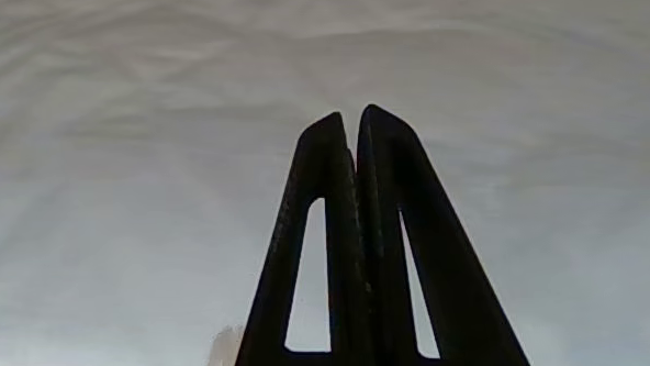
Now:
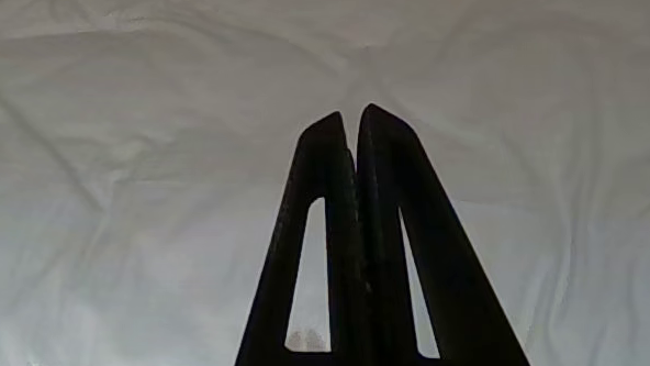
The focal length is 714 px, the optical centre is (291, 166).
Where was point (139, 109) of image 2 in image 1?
[487, 110]
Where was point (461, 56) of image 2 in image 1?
out of view
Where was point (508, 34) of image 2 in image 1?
out of view
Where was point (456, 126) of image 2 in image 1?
out of view
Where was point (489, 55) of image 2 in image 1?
out of view
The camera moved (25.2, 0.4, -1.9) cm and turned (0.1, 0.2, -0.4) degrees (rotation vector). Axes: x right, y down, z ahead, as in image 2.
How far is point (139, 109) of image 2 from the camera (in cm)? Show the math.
Same point in image 1: (487, 110)
Lens distortion: small
Corrected for the turn = (487, 110) rotated by (-0.1, -0.2, 0.4) degrees = (485, 113)
Disparity in x = 485 - 139 = 346 px
Pixels from centre = 485 - 291 = 194 px
Depth = (focal length · move right - pixels from centre · move ahead) / disparity = (714 · 25.2 - 194 · (-1.9)) / 346 = (17992.8 - (-368.6)) / 346 = 18361.4 / 346 = 53.1 cm
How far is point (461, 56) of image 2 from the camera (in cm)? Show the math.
Same point in image 1: out of view, so can't triangulate
Estimated depth ≈ 56.7 cm
